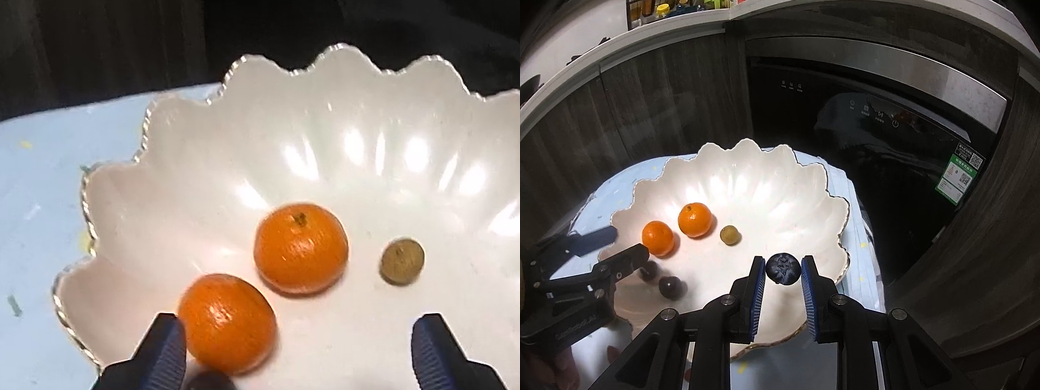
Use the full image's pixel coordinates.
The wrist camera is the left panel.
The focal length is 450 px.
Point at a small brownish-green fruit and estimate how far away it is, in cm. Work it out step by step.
Pixel: (402, 261)
Opposite edges: (394, 285), (410, 238)
Apparent size = √((410 - 394)² + (285 - 238)²) = 50 px
Physical size ≈ 2.6 cm
Depth = focal length · physical size / apparent size = 450 · 2.6 / 50 = 23.4 cm
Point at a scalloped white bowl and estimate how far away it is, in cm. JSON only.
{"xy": [449, 147], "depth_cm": 26.9}
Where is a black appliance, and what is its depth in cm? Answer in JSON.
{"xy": [449, 2], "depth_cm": 36.8}
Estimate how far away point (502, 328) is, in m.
0.211
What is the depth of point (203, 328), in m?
0.173
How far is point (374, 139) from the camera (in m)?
0.278
